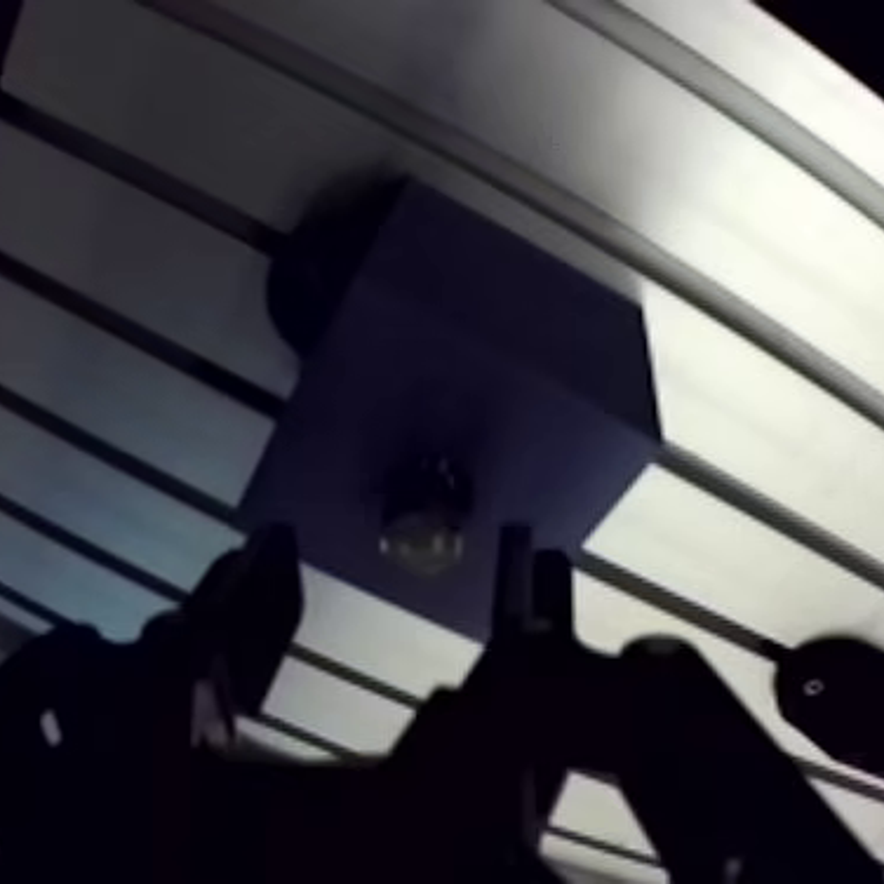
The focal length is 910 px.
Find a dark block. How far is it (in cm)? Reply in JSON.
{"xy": [476, 360], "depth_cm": 18.2}
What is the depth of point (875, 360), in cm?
25.8
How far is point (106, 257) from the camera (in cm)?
24.1
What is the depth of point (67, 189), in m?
0.228
